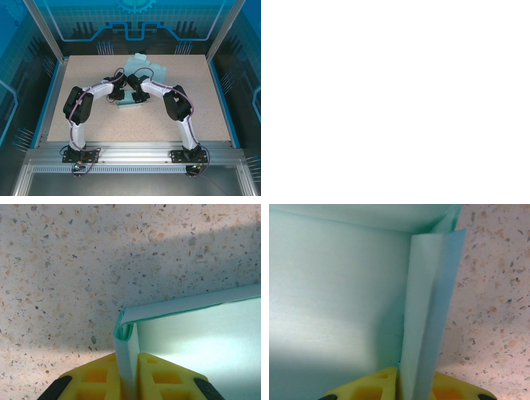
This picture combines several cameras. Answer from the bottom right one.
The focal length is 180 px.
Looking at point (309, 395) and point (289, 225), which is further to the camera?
point (309, 395)

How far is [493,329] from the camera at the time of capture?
3.64 inches

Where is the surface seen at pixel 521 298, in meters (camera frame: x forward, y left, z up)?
(0.088, -0.061, 0.002)

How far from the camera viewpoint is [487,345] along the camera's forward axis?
0.095 metres

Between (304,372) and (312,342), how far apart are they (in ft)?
0.062

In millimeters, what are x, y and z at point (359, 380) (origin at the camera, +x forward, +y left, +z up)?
(73, 16, -32)

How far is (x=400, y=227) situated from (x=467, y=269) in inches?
1.39

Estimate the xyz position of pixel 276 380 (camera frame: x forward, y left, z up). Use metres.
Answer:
(0.096, 0.066, -0.042)

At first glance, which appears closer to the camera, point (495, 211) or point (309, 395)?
point (495, 211)

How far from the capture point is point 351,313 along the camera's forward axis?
87 mm

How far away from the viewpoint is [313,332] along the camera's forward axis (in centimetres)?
8.9

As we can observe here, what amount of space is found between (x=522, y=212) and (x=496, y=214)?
0.011m

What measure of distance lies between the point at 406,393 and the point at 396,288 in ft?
0.147

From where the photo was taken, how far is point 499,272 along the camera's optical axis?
0.275 ft

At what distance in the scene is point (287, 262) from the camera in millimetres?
79

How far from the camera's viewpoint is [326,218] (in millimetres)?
75

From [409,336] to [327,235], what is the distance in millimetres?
54

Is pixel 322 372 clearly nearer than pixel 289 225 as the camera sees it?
No

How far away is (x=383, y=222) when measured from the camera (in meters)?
0.075

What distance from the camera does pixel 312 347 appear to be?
0.091 metres

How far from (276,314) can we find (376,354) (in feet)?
0.168
